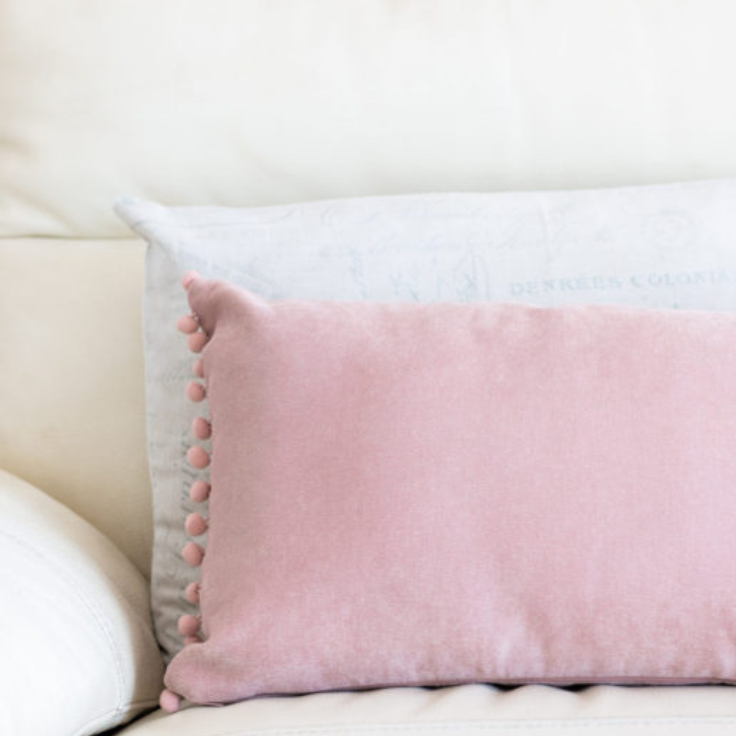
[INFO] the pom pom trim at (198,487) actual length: 0.9 feet
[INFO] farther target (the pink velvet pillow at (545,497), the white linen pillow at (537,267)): the white linen pillow
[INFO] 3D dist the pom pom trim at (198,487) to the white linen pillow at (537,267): 0.9 feet
